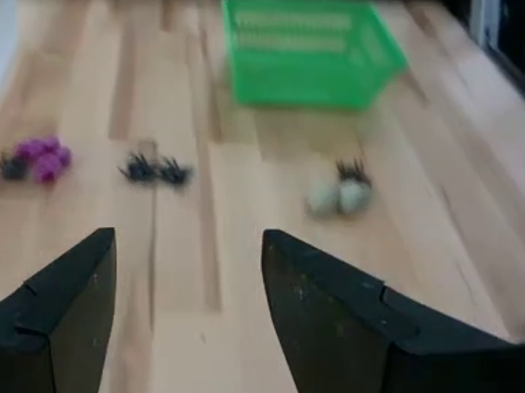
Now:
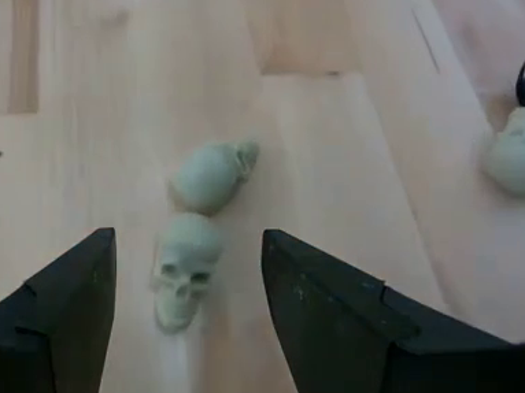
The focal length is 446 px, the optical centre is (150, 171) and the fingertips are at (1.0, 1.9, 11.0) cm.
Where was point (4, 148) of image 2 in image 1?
[206, 334]
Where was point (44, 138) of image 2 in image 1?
[228, 331]
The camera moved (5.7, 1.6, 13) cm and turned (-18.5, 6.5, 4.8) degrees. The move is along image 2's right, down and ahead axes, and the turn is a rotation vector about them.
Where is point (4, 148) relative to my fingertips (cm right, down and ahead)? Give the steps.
In image 1: (206, 334)
Lens distortion: small
With the camera's turn undone = (206, 334) rotated by (18.5, -6.5, -4.8) degrees = (160, 180)
Disparity in x = 160 - 4 = 156 px
Pixels from centre = 160 - 150 = 10 px
Depth = (focal length * move right - pixels from centre * move ahead) / disparity = (446 * 5.7 - 10 * 13) / 156 = (2542.2 - 130) / 156 = 2412.2 / 156 = 15.5 cm
Right of the camera = (x - centre x) * depth / focal length = (4 - 150) * 15.5 / 446 = -5.1 cm
Down from the camera = (y - centre y) * depth / focal length = (148 - 171) * 15.5 / 446 = -0.8 cm
Offset = (right, down, depth) - fingertips = (-5.1, -0.8, 15.5) - (1.0, 1.9, 11.0) = (-6.1, -2.7, 4.5) cm
Between the fingers? no
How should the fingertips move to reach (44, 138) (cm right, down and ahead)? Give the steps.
In image 1: (228, 331)
Lens distortion: small
With the camera's turn undone = (228, 331) rotated by (18.5, -6.5, -4.8) degrees = (180, 175)
Disparity in x = 180 - 44 = 136 px
Pixels from centre = 180 - 150 = 30 px
Depth = (focal length * move right - pixels from centre * move ahead) / disparity = (446 * 5.7 - 30 * 13) / 136 = (2542.2 - 390) / 136 = 2152.2 / 136 = 15.8 cm
Right of the camera = (x - centre x) * depth / focal length = (44 - 150) * 15.8 / 446 = -3.8 cm
Down from the camera = (y - centre y) * depth / focal length = (138 - 171) * 15.8 / 446 = -1.2 cm
Offset = (right, down, depth) - fingertips = (-3.8, -1.2, 15.8) - (1.0, 1.9, 11.0) = (-4.8, -3.1, 4.8) cm
Between the fingers? no
